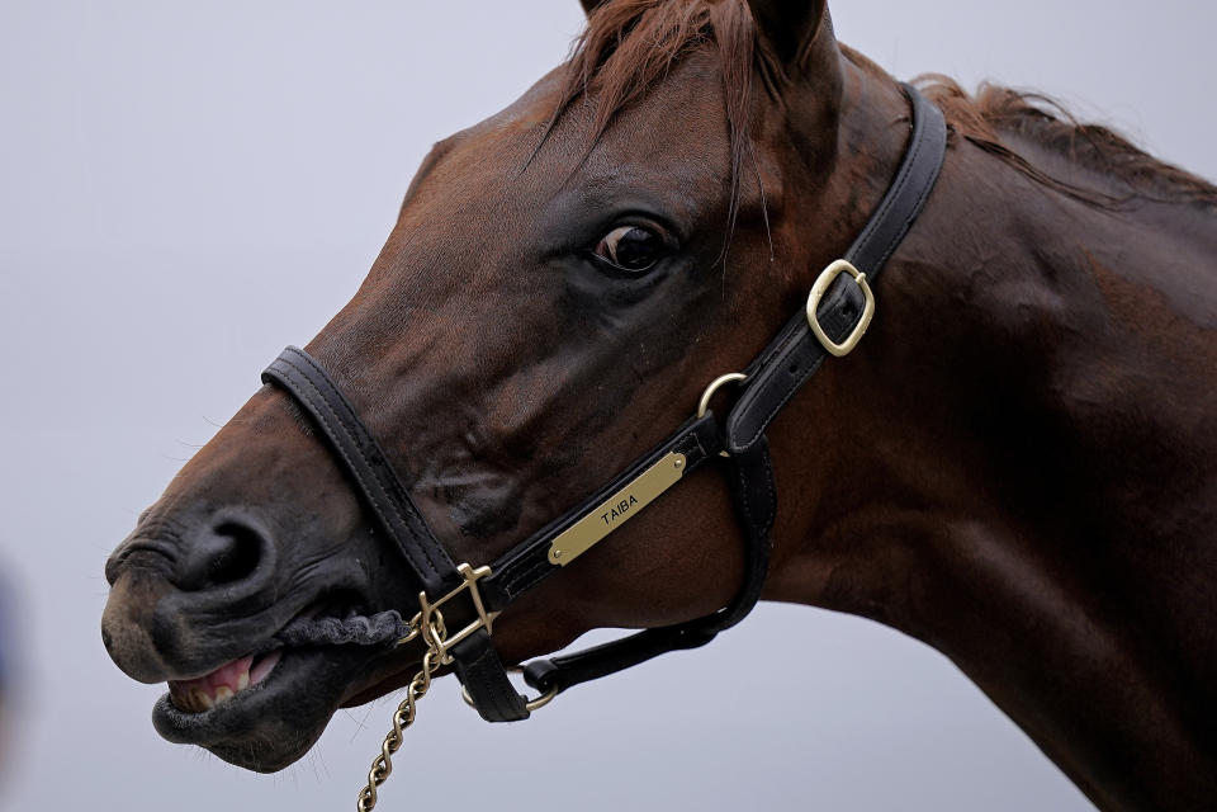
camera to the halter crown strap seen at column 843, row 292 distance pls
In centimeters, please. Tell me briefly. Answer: Roughly 106.6 cm from the viewpoint.
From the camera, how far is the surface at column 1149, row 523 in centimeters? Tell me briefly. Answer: About 108.7 cm.
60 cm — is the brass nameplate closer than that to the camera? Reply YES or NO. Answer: NO
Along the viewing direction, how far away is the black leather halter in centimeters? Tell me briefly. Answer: Close to 104.9 cm.
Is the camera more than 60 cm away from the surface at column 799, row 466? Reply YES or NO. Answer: YES
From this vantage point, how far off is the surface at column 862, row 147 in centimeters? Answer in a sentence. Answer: I'd estimate 109.9 cm.
